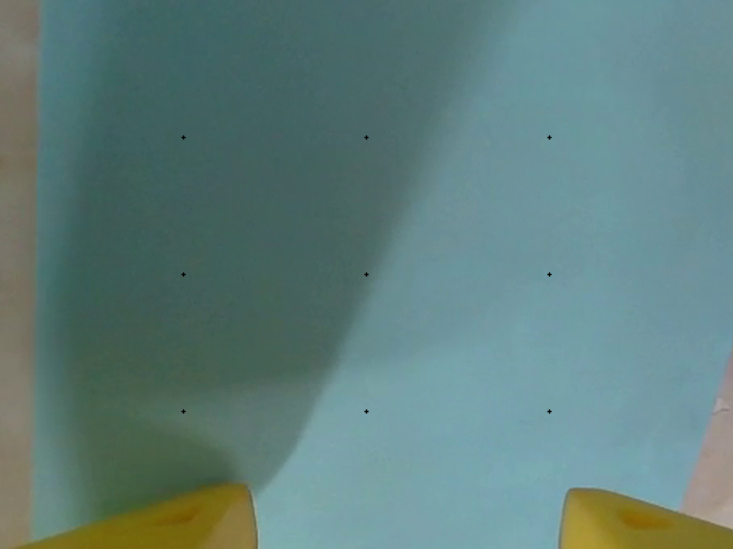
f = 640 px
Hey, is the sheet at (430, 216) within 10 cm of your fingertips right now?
yes
